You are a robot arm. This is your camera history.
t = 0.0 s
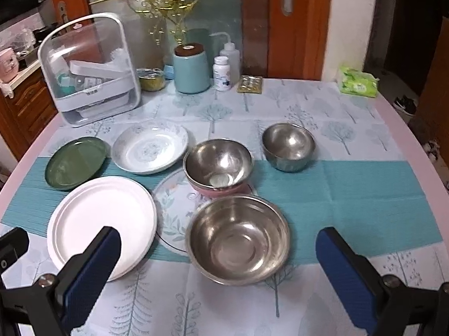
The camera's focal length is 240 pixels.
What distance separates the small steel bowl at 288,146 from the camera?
483 millimetres
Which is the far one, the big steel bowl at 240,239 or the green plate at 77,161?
The green plate
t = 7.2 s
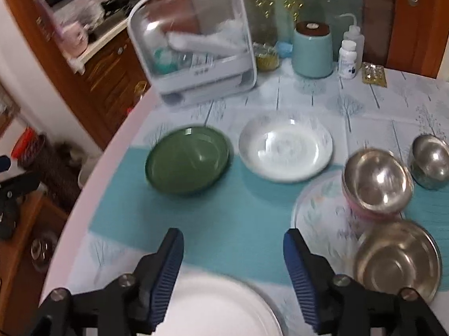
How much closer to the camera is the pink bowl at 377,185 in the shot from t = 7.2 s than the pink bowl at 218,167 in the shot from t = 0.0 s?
105 millimetres
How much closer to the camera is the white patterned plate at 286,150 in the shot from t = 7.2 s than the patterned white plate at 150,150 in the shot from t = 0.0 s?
78 millimetres
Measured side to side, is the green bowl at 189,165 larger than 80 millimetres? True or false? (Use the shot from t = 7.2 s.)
True
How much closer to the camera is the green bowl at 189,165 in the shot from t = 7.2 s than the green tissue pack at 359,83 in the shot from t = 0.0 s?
190 millimetres
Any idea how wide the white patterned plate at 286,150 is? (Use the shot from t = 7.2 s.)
178 millimetres
